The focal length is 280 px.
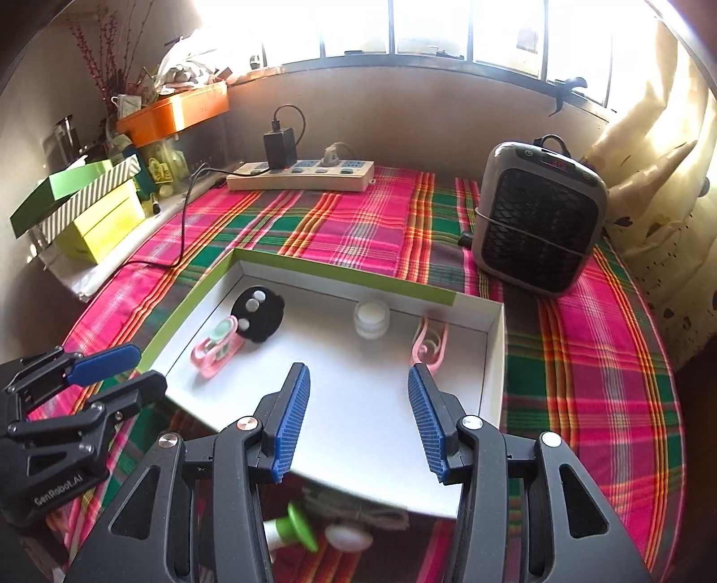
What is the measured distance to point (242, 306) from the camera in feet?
0.664

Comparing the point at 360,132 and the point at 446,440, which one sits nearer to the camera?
the point at 446,440

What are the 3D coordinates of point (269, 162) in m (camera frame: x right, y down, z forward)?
(-0.146, -0.231, 0.403)

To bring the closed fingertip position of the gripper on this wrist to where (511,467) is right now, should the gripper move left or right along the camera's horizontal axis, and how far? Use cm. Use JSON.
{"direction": "right", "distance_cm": 4.5}

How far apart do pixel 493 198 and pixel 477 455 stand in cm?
20.3

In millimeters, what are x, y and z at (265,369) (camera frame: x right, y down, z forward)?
(-67, 51, 193)

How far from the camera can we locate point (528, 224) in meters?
0.192

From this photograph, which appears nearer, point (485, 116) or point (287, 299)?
point (287, 299)

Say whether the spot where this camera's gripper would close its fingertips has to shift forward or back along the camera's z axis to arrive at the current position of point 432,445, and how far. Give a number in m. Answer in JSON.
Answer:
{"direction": "back", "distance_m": 0.051}

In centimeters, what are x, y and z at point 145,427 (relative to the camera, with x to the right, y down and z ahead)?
(-16.8, 10.1, 15.4)

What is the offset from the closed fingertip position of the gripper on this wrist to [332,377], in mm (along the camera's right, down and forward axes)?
(-18, 17, 58)

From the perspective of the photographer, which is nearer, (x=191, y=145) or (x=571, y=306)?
(x=571, y=306)

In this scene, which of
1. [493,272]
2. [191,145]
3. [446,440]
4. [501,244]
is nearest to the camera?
[446,440]

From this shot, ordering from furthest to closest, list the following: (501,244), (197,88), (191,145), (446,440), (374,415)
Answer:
(191,145), (197,88), (501,244), (374,415), (446,440)

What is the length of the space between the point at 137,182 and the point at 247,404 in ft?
1.958

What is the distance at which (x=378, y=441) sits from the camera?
0.508 ft

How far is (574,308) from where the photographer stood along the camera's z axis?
0.220m

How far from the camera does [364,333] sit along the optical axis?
0.203 m

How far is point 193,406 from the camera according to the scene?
0.553 ft

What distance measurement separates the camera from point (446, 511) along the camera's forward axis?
12.0 centimetres

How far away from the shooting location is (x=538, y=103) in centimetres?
30.1

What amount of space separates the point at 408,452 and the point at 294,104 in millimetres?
603

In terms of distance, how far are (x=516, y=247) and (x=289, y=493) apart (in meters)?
0.254

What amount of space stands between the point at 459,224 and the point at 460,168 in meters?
0.201

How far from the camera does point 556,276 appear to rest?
0.199 metres

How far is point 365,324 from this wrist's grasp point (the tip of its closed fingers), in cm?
7.1

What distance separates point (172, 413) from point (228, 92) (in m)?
0.646
